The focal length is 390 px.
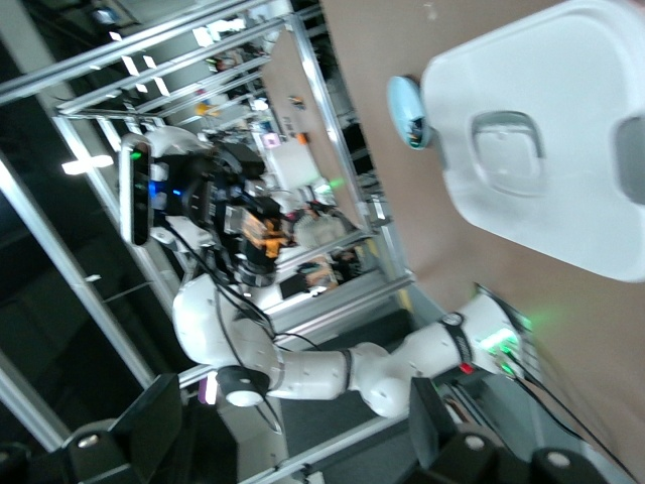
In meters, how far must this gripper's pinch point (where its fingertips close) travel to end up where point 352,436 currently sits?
2.04

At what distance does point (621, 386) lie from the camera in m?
0.64

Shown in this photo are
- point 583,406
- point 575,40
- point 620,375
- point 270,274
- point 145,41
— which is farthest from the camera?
point 145,41

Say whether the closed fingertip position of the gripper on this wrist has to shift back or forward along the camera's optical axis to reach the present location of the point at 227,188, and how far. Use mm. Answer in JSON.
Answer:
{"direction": "forward", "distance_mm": 266}

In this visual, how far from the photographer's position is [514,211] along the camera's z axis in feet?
1.48

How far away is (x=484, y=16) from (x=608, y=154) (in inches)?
16.01

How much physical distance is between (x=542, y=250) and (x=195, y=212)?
395 mm

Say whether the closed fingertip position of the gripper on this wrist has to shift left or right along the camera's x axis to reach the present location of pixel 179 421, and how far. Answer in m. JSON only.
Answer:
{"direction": "left", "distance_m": 0.044}

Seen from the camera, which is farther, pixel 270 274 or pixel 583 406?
pixel 583 406

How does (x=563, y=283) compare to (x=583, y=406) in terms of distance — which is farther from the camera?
(x=583, y=406)

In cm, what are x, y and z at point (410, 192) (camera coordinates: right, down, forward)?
(27.1, -16.2, 123.3)

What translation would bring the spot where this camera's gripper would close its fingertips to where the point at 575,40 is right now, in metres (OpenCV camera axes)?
(0.194, -0.208, 0.118)

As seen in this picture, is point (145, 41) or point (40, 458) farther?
point (145, 41)

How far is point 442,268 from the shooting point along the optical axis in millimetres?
1243

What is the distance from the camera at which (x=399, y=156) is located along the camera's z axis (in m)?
1.20

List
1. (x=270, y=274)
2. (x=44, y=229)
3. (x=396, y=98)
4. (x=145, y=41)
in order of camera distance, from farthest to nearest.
(x=44, y=229)
(x=145, y=41)
(x=396, y=98)
(x=270, y=274)

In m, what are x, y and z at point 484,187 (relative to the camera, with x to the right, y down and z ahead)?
(0.202, -0.072, 0.492)

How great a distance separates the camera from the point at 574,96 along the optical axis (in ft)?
0.99

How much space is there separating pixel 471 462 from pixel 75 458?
0.330ft

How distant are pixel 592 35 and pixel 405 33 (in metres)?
0.66

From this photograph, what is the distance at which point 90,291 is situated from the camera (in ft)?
4.74

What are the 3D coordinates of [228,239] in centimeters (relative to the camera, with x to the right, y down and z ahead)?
(-11.0, -0.5, 44.3)

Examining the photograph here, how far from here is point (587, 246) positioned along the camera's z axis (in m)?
0.36

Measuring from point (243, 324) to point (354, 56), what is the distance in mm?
897

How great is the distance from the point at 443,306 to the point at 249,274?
1100mm

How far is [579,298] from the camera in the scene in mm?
653

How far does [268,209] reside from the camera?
411 millimetres
